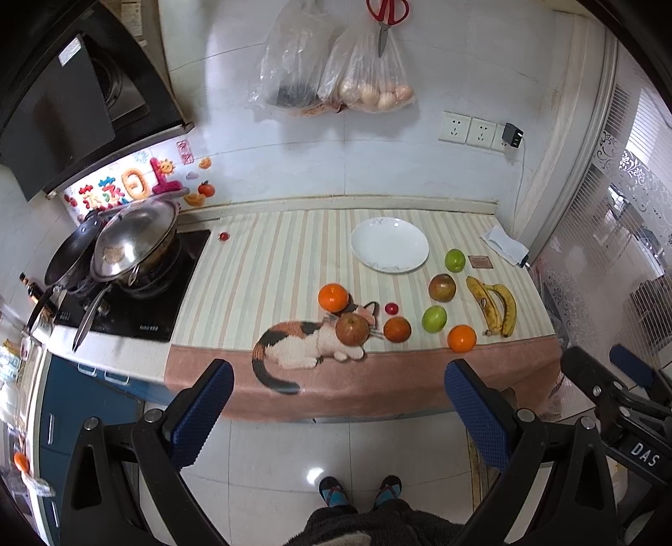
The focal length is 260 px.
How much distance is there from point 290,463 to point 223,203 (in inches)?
44.25

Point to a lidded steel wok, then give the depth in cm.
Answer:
(134, 239), 49.0 cm

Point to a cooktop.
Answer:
[139,303]

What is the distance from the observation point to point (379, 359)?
19.53 inches

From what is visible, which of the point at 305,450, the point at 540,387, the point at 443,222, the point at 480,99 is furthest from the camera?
the point at 305,450

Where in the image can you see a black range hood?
[63,97]

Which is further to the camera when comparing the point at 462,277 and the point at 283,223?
the point at 283,223

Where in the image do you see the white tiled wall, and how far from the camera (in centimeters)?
(293,159), 66.1 centimeters

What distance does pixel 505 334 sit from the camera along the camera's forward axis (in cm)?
48.5

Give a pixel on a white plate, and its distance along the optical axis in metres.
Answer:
(389, 250), 0.670 metres

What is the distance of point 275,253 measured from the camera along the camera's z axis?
0.680 m

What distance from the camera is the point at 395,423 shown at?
108.9 centimetres

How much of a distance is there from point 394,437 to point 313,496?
477 mm

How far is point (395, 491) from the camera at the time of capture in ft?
2.783

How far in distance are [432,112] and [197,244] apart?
78.6 centimetres

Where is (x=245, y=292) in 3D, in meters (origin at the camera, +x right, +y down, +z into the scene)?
(-0.223, 0.018, 0.602)

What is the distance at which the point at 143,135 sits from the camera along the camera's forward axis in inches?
17.75

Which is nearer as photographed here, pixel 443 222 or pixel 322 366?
pixel 322 366

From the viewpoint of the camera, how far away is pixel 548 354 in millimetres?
465

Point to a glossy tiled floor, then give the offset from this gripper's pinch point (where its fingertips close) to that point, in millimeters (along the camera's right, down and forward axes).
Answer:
[328,458], offset (-40, 758, 863)

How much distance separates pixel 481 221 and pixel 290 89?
71.3 cm

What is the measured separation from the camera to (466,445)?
985 millimetres

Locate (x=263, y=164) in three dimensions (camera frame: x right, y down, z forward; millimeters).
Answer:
(-212, -349, 668)
